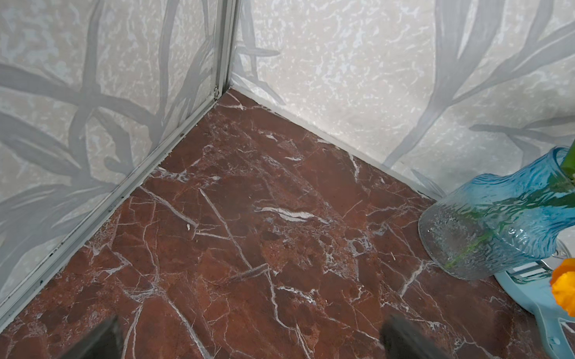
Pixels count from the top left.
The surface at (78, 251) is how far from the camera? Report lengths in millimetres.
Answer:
The surface at (78, 251) sits about 295 millimetres away.
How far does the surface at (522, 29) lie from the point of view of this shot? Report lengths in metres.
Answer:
That's 0.378 metres.
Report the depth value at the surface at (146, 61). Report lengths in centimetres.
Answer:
The surface at (146, 61) sits about 34.5 centimetres away.
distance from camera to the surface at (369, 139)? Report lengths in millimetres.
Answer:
Roughly 558 millimetres.
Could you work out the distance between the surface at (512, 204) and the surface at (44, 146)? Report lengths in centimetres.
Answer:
I'd say 57.3 centimetres.
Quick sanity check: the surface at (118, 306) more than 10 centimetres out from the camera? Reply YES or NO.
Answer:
YES
